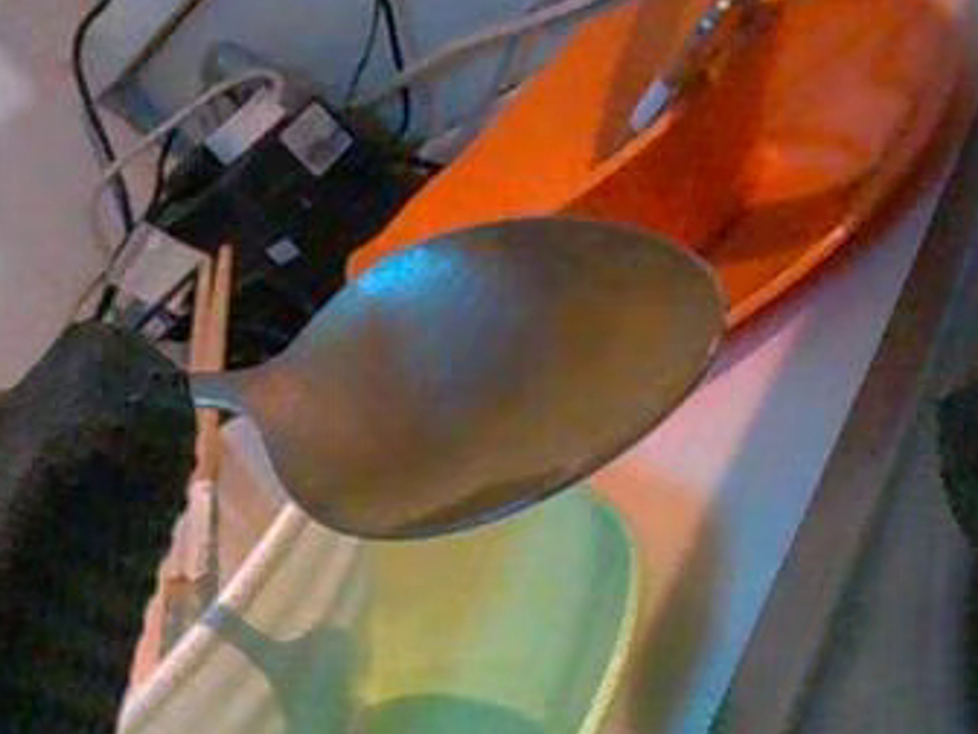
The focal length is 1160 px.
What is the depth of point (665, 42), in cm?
43.6
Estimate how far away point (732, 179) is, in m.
0.364
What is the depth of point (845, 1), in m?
0.394
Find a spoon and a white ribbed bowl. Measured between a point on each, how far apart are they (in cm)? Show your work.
Spoon: at (493, 359), depth ≈ 15.2 cm
White ribbed bowl: at (237, 729), depth ≈ 21.8 cm
Gap in the image plane ≈ 8.7 cm
Depth gap = 21.8 − 15.2 = 6.6 cm
Distance = √(gap in the image plane² + depth gap²) = √(8.7² + 6.6²) = 10.9 cm
